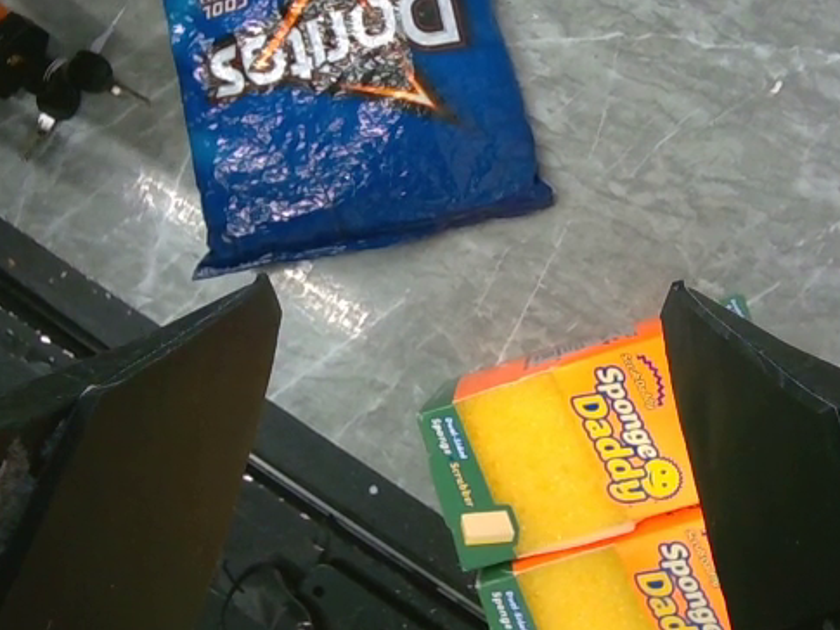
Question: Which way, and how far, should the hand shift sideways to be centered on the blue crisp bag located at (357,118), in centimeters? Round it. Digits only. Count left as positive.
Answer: 6

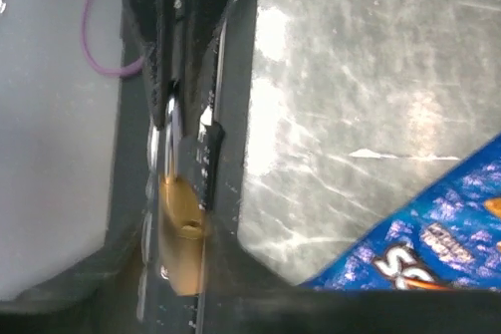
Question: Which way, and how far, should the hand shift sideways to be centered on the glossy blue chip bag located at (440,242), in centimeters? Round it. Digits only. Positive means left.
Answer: -20

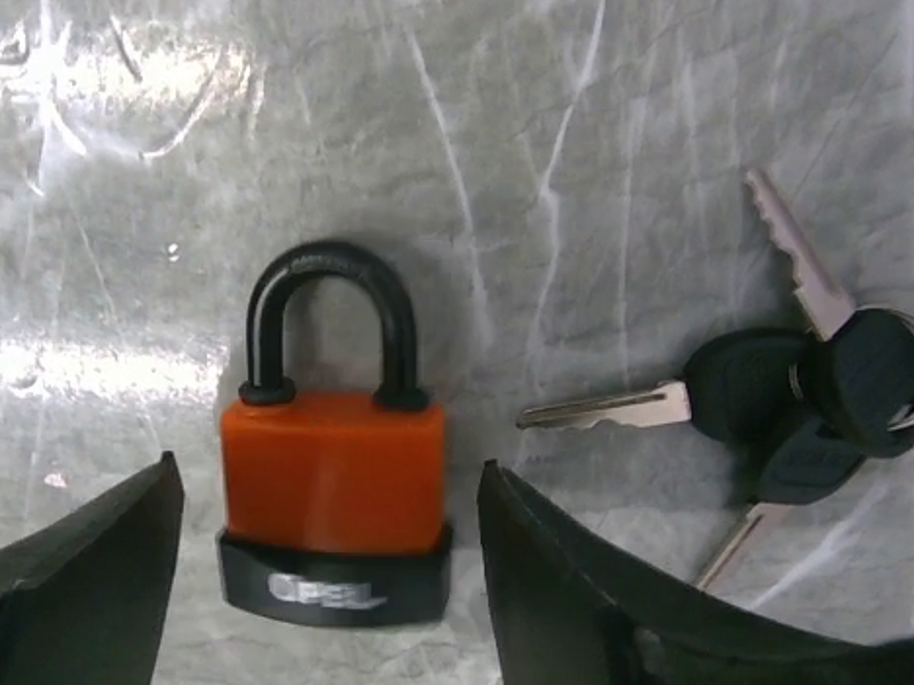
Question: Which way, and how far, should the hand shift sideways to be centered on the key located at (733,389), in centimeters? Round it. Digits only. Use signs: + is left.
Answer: -7

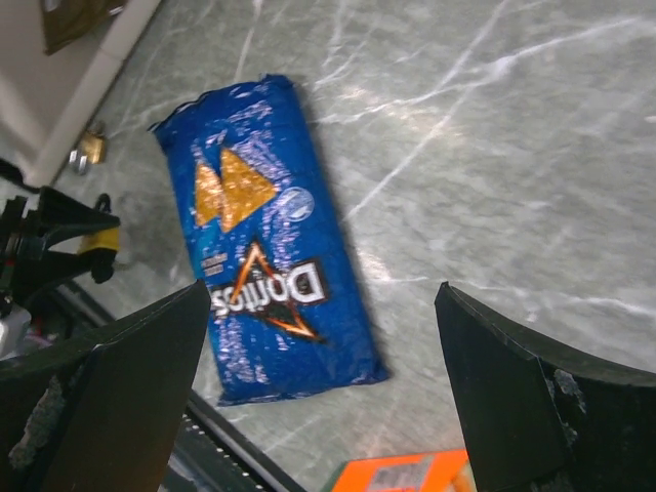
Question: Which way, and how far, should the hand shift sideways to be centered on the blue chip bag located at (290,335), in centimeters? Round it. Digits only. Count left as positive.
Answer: 4

